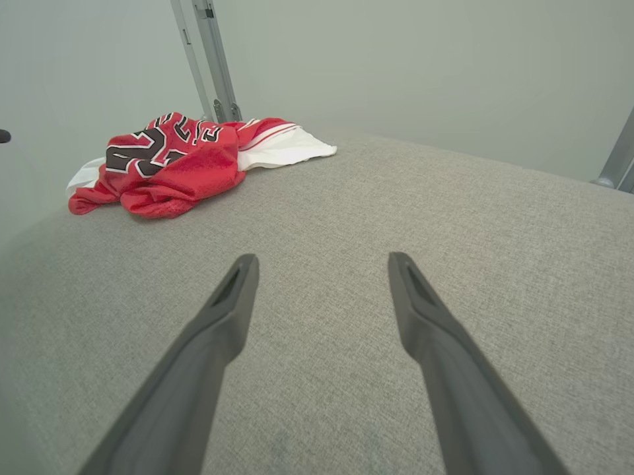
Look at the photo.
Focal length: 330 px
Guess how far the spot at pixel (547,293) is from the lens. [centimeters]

22.8 cm

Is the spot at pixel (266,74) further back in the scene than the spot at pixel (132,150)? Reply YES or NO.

YES

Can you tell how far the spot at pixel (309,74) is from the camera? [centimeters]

81.7 cm

